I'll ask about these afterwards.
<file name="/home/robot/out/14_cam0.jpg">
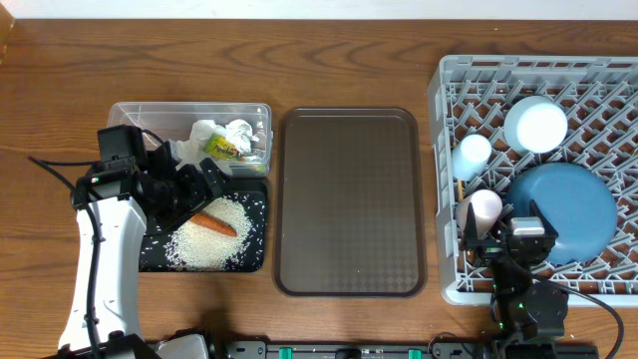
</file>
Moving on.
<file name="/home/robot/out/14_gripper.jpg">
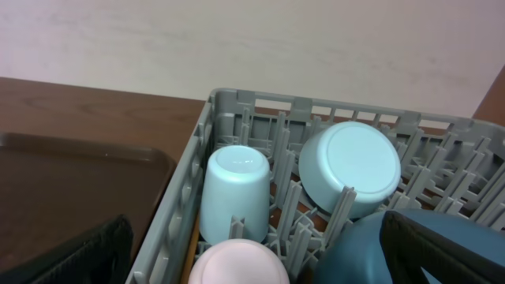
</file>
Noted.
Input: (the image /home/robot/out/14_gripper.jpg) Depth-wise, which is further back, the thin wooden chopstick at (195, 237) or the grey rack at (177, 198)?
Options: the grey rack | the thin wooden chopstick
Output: the thin wooden chopstick
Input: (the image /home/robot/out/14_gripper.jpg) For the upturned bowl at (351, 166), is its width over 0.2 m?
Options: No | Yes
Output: No
